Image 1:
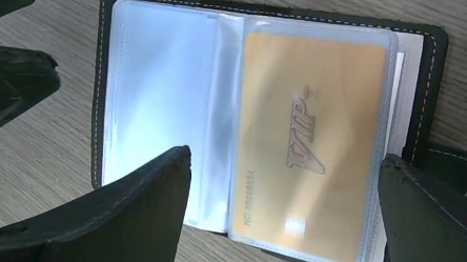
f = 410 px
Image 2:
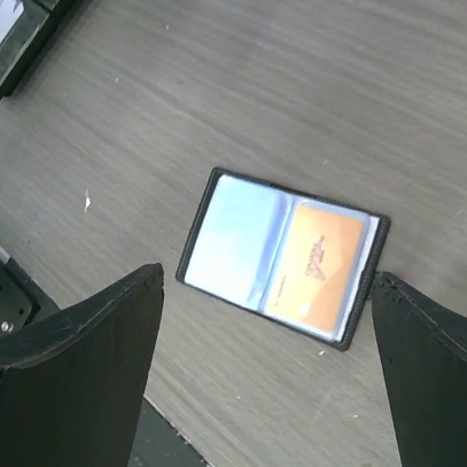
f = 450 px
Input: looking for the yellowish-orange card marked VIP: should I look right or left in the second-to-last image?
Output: Right
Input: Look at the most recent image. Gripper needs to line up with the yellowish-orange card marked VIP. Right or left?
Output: Right
